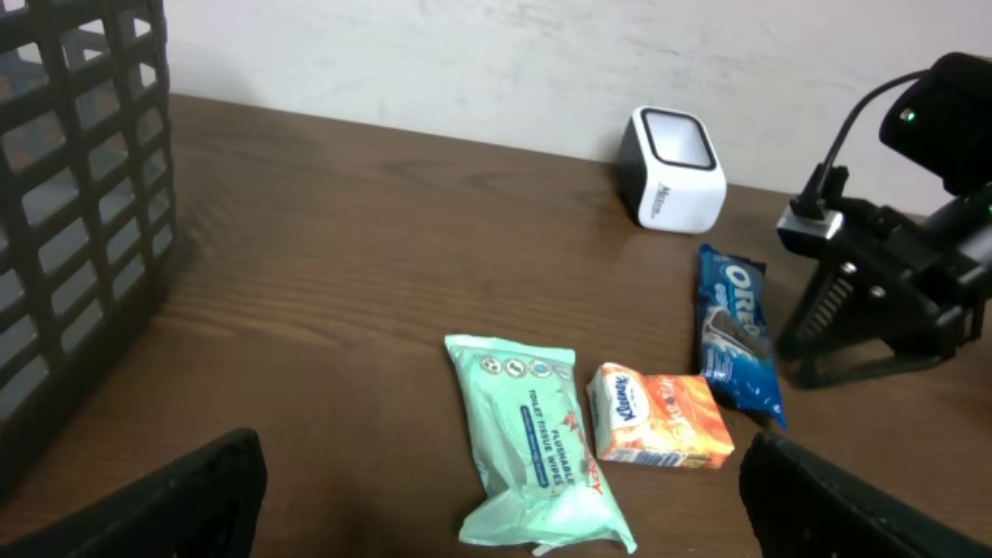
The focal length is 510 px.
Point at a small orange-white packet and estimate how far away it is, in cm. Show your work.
Position in the image: (659, 428)
Opposite edges: (593, 409), (724, 425)
Apparent span = sqrt((724 - 593)**2 + (425 - 409)**2) = 132 px
True span ~ 7.4 cm
Distance from the camera = focal length * true span / apparent span = 510 * 7.4 / 132 = 28.6 cm
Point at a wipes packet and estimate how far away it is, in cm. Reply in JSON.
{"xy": [549, 506], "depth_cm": 23.0}
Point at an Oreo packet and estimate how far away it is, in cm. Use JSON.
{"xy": [735, 343], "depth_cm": 35.3}
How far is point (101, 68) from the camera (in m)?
0.21
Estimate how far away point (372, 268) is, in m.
0.38
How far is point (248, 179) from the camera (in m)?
0.44
